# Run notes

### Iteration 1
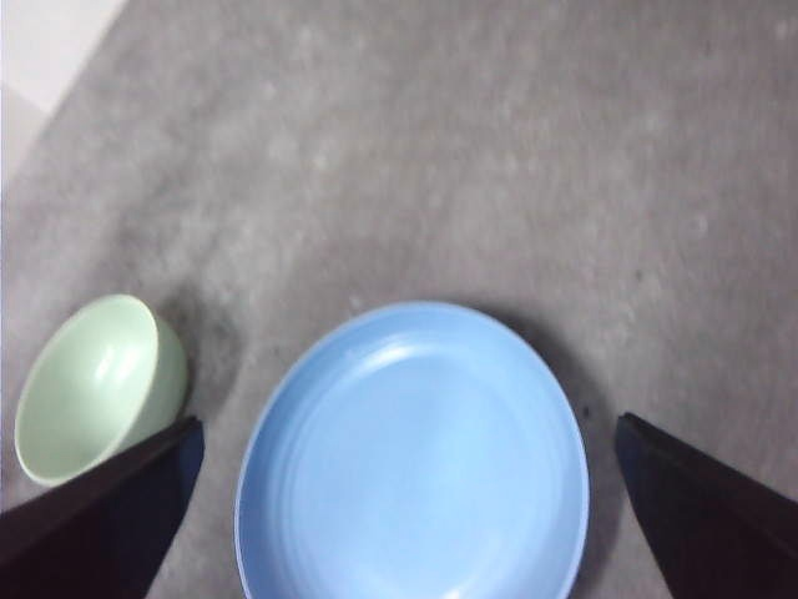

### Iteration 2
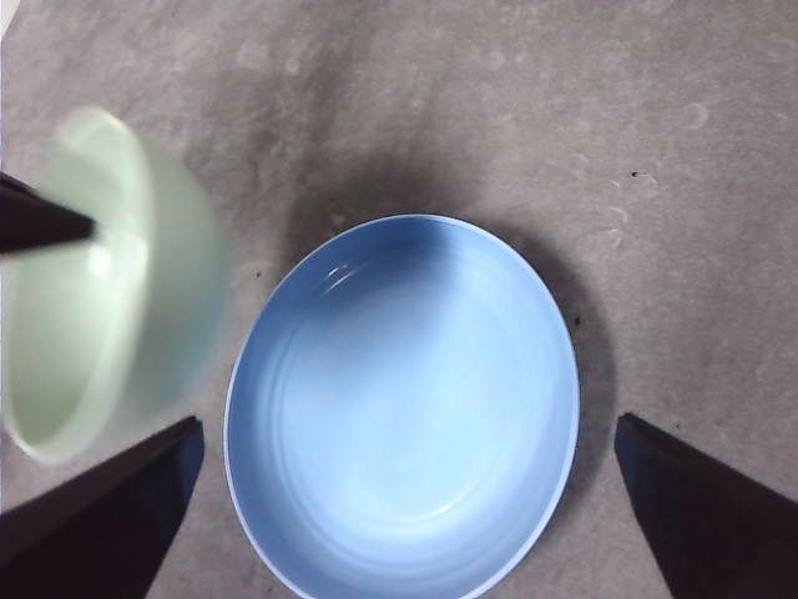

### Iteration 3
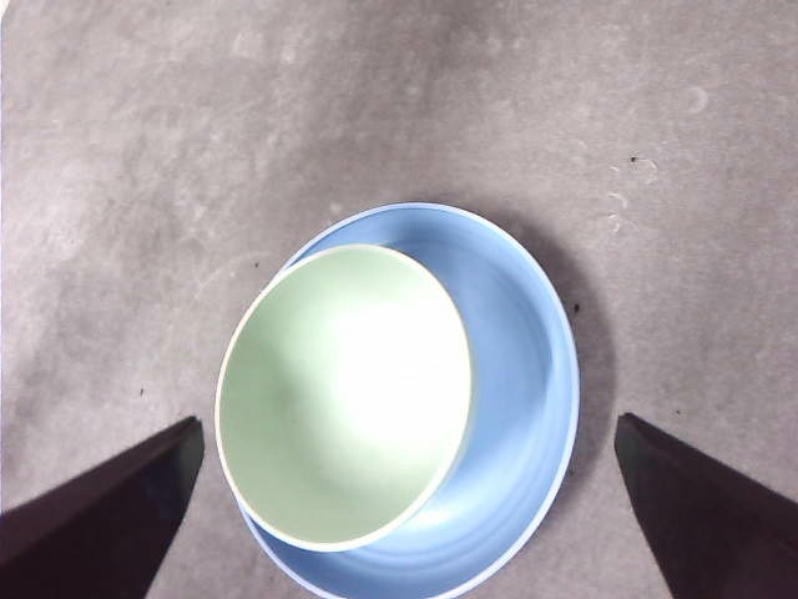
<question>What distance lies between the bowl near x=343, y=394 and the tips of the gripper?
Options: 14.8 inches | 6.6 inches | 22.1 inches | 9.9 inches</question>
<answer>6.6 inches</answer>
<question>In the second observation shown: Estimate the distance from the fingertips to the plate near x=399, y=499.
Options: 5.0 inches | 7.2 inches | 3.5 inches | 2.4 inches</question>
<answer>7.2 inches</answer>
